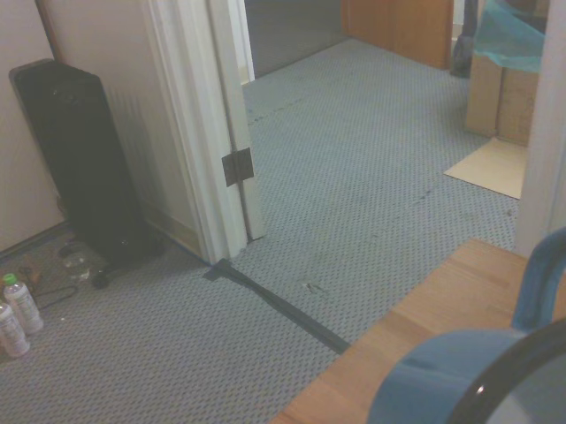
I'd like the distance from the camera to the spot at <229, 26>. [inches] 58.4 inches
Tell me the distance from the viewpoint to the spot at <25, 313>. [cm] 158.5 centimetres
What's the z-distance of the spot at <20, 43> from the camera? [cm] 176.0 centimetres
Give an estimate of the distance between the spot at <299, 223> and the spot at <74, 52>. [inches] 36.9 inches
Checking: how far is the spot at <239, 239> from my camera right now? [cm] 181.0 centimetres
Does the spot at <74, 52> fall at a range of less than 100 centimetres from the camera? No
